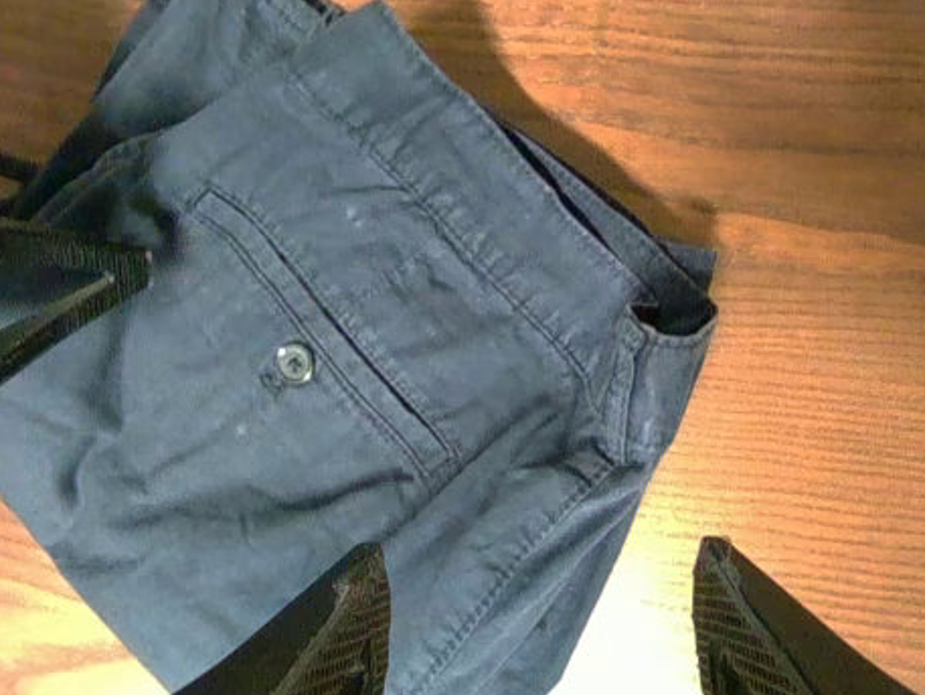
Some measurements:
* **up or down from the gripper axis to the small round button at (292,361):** down
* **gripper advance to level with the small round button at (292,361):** 15.5 centimetres
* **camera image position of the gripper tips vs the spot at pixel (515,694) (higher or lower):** higher
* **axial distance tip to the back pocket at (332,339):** 15.8 centimetres
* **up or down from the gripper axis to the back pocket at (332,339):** down
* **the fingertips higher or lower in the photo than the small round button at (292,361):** lower
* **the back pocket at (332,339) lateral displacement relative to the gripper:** 7.9 centimetres to the left
